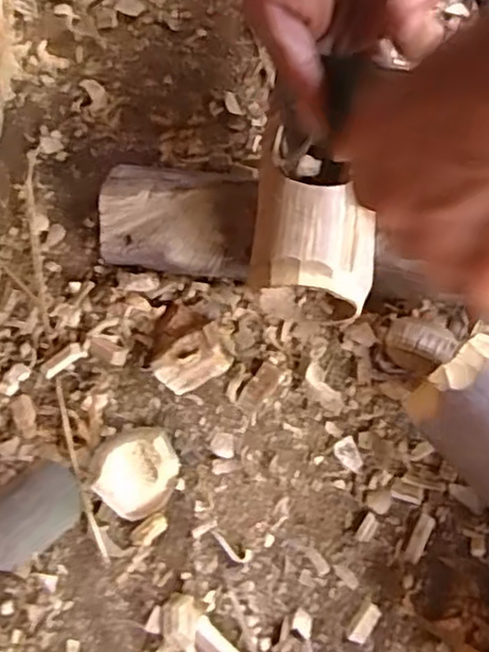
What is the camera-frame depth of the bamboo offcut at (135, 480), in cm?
44.4
